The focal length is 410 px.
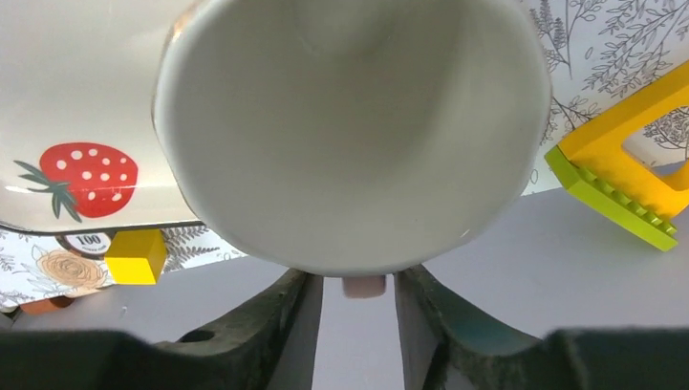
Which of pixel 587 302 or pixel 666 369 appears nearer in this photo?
pixel 666 369

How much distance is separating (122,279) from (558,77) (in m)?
0.273

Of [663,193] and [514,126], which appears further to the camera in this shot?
[663,193]

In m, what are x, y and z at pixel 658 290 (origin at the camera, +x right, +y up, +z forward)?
(0.178, -0.054, 0.224)

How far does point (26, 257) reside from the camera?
0.919 ft

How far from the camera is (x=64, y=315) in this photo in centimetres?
35.9

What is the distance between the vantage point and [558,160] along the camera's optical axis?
0.735 ft

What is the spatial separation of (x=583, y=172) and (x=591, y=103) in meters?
0.036

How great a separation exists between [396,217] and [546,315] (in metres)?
0.174

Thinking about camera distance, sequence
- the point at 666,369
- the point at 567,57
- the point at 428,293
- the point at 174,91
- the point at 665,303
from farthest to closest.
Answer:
the point at 665,303
the point at 567,57
the point at 428,293
the point at 174,91
the point at 666,369

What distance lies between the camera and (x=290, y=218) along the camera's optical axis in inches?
4.07

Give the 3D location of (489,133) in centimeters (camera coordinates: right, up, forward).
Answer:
(3.3, 1.4, 9.3)

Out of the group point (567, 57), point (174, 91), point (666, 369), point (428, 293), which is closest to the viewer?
point (666, 369)

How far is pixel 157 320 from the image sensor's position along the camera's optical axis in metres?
0.325

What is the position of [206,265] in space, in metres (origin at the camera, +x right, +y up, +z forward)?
(-0.103, -0.053, 0.311)

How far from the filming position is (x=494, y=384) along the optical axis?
0.042m

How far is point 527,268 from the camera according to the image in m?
0.256

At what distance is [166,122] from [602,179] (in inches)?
8.96

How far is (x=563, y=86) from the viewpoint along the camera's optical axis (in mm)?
206

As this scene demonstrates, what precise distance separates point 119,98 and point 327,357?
0.600ft

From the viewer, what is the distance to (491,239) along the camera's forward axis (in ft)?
0.914

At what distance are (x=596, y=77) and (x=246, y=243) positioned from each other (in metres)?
0.198

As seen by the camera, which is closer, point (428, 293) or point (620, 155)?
point (428, 293)
